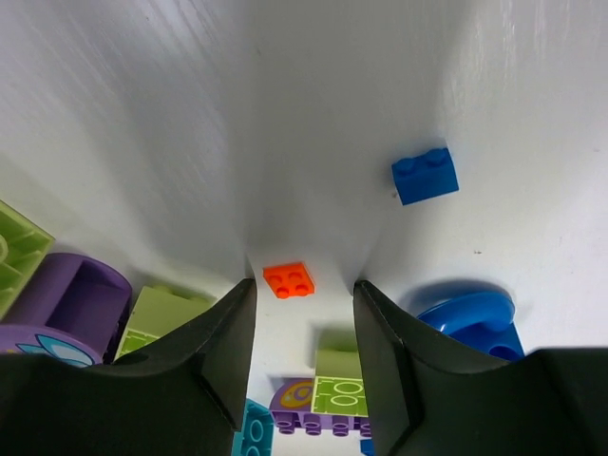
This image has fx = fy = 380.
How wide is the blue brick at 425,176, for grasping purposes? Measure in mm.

15 mm

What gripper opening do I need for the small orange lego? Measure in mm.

16 mm

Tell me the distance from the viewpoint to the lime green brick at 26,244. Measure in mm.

129 mm

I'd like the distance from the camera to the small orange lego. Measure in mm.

142 mm

